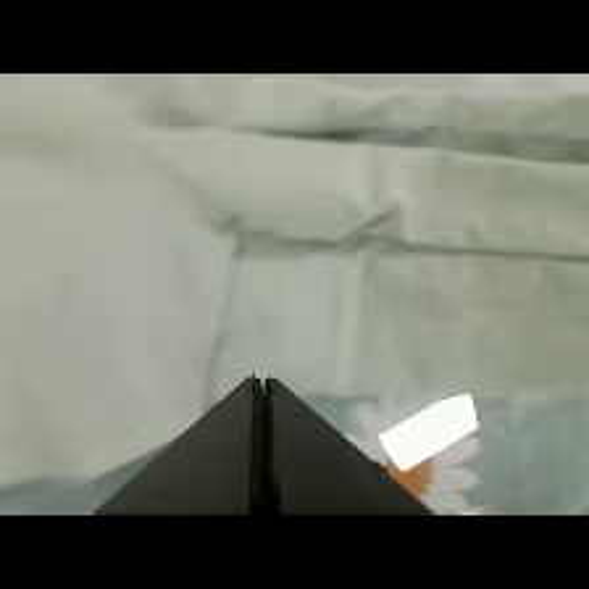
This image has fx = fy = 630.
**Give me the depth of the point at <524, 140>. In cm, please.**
It's roughly 41.3 centimetres from the lens.

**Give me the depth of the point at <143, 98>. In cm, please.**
It's roughly 28.6 centimetres from the lens.

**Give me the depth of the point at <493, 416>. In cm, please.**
It's roughly 41.1 centimetres from the lens.

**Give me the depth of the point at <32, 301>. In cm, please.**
It's roughly 26.5 centimetres from the lens.

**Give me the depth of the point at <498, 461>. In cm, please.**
It's roughly 41.6 centimetres from the lens.

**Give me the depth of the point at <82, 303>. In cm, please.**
It's roughly 27.6 centimetres from the lens.

